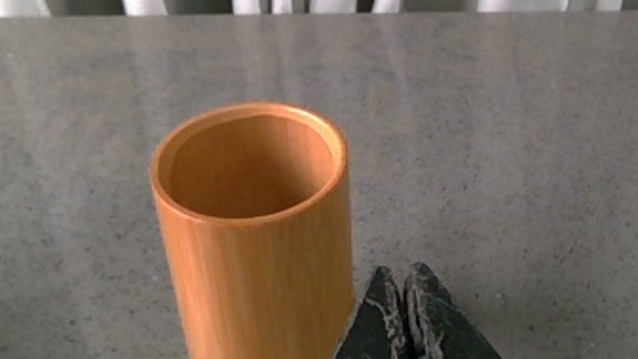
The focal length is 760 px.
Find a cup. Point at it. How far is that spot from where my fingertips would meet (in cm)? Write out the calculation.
Where the fingertips would meet: pixel (398, 286), depth ~ 10.0 cm
Cup: pixel (249, 179), depth ~ 35.3 cm
Forward = object depth - fingertip depth = 35.3 - 10.0 = 25.3 cm
Right of the fingertips ~ -5.0 cm
Down from the fingertips ~ 0.7 cm
Straight-line distance = sqrt(forward**2 + right**2 + down**2) = sqrt(25.3**2 + (-5.0)**2 + 0.7**2) = 25.8 cm
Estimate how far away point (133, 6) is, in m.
0.708
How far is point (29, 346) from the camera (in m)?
0.393
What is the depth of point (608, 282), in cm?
42.0
